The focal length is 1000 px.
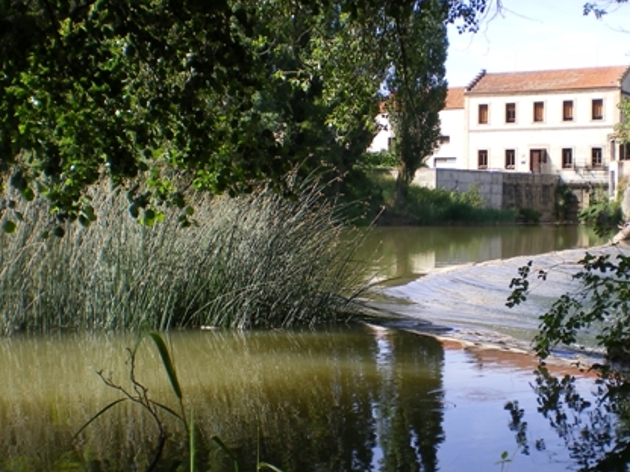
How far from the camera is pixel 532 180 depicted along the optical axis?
45091mm

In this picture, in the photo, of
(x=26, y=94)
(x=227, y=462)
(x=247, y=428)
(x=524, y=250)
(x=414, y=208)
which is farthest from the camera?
(x=414, y=208)

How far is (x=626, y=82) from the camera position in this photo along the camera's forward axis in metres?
52.0

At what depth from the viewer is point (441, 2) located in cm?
584

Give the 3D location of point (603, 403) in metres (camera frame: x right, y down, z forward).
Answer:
(1.80, 1.05, 6.21)

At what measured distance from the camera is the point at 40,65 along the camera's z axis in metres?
4.01

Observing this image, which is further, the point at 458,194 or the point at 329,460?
the point at 458,194

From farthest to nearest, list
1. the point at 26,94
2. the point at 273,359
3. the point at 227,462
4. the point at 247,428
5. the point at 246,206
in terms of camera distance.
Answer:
the point at 246,206 > the point at 273,359 > the point at 247,428 > the point at 227,462 > the point at 26,94

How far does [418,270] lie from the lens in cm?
1738

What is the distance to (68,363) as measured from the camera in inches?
308

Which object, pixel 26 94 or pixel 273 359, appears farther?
pixel 273 359

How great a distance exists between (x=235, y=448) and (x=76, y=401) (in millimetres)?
1741

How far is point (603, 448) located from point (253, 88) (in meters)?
2.57

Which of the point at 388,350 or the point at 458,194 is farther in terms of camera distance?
the point at 458,194

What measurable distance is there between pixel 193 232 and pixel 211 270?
1.54ft

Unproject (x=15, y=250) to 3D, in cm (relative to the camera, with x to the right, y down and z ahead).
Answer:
(-260, 12, 886)

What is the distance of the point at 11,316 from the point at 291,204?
279 centimetres

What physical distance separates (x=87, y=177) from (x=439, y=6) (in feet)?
8.03

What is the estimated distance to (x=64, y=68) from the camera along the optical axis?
3940 millimetres

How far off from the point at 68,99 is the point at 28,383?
3.26m

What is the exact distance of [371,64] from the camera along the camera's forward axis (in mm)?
7009

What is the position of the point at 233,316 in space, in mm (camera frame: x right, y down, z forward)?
(-765, 766, 9556)

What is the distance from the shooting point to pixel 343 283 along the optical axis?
34.6 ft
